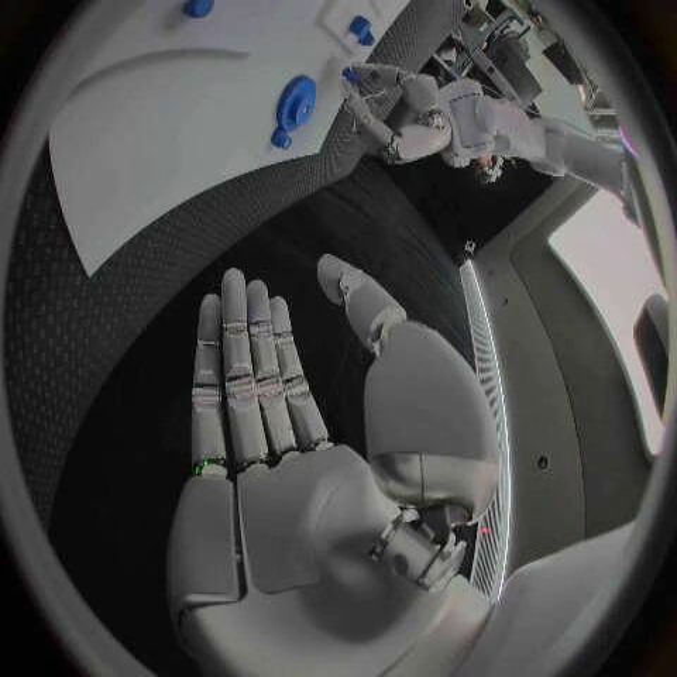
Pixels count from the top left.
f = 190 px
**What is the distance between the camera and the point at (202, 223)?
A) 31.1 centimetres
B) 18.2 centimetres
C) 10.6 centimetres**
B

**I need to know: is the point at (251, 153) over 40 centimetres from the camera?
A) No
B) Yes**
A

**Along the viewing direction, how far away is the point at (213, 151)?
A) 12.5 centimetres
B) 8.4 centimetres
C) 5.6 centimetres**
A

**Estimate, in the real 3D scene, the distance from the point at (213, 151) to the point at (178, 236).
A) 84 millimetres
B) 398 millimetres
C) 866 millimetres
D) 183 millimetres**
A

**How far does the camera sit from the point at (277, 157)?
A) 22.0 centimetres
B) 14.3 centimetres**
A

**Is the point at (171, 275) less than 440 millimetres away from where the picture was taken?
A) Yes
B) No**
A

